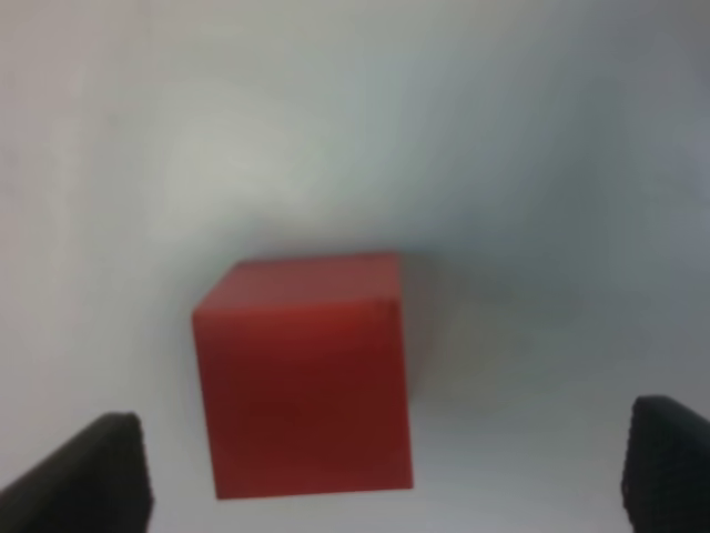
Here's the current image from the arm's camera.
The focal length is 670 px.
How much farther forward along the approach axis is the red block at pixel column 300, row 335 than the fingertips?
0.014 meters
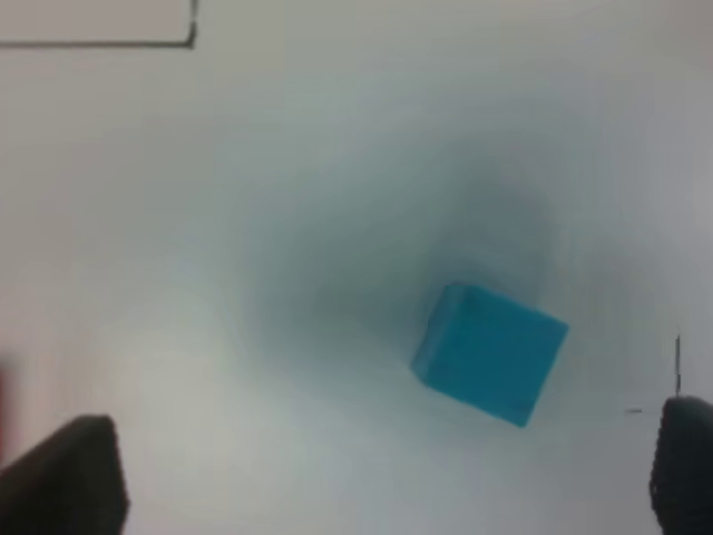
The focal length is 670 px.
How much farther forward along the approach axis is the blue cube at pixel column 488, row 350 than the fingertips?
0.109 meters
